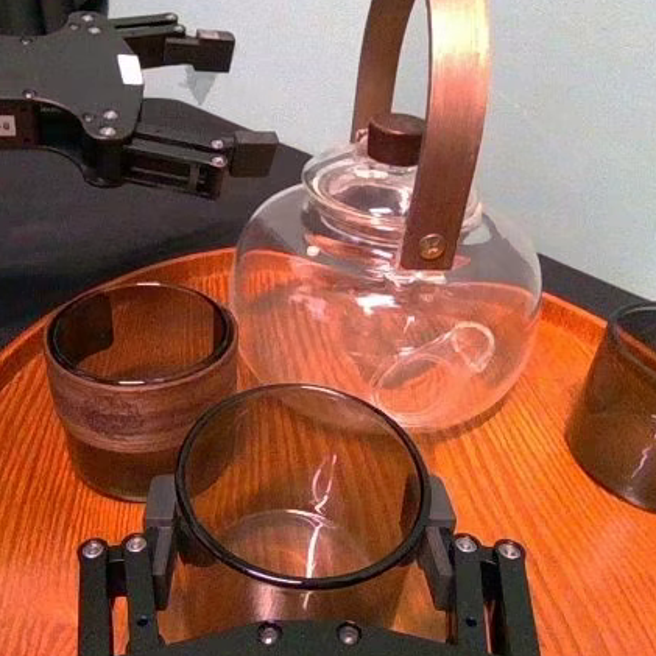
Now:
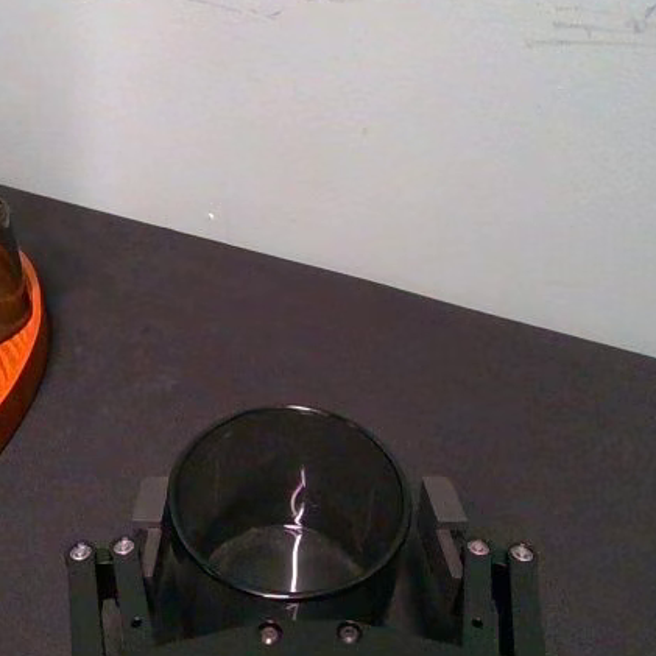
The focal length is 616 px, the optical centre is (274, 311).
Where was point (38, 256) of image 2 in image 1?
hidden
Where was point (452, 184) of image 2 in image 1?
out of view
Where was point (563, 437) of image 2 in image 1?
out of view
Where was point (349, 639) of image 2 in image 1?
on the gripper
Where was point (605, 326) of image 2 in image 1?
out of view
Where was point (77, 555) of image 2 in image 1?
on the gripper
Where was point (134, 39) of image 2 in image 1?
out of view
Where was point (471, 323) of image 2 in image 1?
out of view
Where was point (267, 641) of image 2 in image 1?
on the gripper
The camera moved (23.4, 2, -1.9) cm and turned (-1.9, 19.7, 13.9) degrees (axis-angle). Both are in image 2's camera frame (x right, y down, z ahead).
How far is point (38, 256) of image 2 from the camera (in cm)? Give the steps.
Match in image 1: hidden, so can't triangulate
Depth ≈ 39.3 cm
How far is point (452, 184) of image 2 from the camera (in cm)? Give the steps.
Match in image 1: out of view, so can't triangulate
Depth ≈ 32.7 cm
